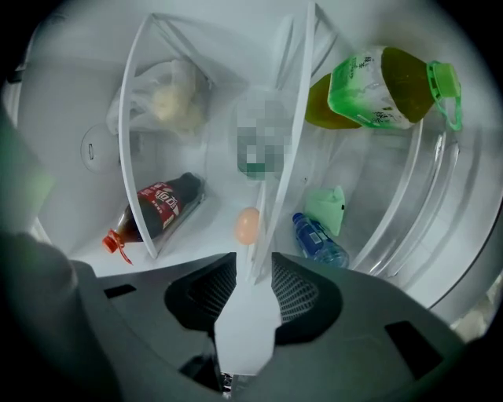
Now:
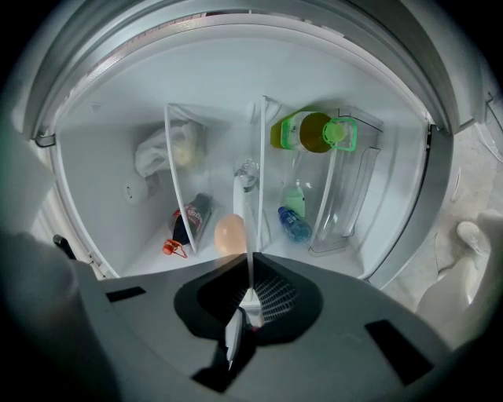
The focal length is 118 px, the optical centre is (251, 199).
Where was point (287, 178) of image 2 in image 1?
[314, 174]
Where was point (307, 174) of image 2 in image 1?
[341, 176]
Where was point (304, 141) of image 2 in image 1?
[390, 82]
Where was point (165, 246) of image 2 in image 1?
[105, 240]
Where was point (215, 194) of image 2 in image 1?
[210, 178]
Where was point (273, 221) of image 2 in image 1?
[283, 232]
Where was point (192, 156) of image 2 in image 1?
[182, 112]
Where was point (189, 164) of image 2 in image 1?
[173, 121]
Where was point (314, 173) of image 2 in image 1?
[351, 176]
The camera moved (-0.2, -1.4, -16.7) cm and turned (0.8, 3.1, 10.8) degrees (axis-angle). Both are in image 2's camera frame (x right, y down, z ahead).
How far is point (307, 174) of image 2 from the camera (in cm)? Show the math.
Same point in image 1: (341, 176)
Lens distortion: too large to triangulate
Depth by eye ≈ 51.9 cm
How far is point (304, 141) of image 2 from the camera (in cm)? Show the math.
Same point in image 1: (390, 82)
Lens distortion: too large to triangulate
Depth by eye ≈ 21.2 cm
